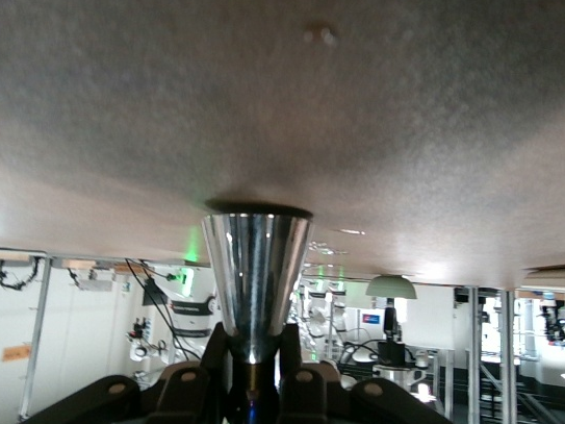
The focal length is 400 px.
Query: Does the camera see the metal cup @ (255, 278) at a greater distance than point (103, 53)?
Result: yes
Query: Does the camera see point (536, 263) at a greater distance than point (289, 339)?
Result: yes
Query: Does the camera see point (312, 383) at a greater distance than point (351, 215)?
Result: no
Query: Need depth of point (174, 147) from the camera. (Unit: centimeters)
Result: 8 cm
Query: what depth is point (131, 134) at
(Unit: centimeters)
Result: 7 cm
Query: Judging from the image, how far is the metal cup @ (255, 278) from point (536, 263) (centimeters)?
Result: 24 cm
